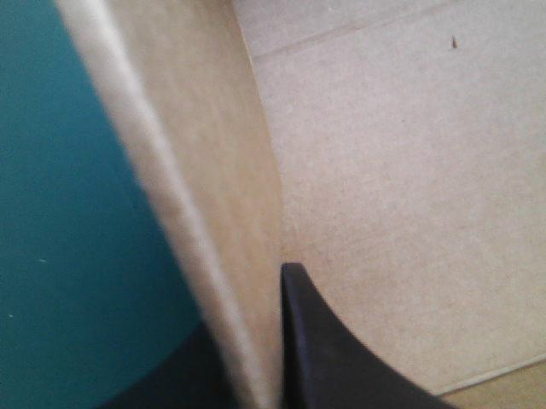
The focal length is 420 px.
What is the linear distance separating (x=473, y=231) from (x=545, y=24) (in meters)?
0.09

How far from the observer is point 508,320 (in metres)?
0.19

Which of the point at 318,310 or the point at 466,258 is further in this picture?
the point at 466,258

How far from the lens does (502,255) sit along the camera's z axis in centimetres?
18.7

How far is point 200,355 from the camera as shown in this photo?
0.241ft

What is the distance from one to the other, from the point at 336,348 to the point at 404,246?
119 millimetres

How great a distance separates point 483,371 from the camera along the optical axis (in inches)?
7.49

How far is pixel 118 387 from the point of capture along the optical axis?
16.7 cm

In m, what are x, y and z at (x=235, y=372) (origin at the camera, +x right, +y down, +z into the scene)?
(-0.005, 0.030, 0.068)

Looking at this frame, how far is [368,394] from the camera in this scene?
0.201 feet

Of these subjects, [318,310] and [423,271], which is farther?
[423,271]

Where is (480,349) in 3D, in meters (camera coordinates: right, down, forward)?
(0.093, 0.074, 0.190)

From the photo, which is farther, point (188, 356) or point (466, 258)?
point (466, 258)

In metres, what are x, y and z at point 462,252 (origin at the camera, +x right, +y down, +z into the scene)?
(0.084, 0.030, 0.186)

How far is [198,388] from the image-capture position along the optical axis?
0.206 ft

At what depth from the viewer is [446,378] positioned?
190mm

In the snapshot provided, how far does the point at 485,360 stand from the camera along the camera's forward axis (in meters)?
0.19

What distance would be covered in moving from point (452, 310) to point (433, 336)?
0.01 meters

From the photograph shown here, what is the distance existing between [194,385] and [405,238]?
0.14 meters

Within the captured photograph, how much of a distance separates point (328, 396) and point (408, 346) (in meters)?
0.14
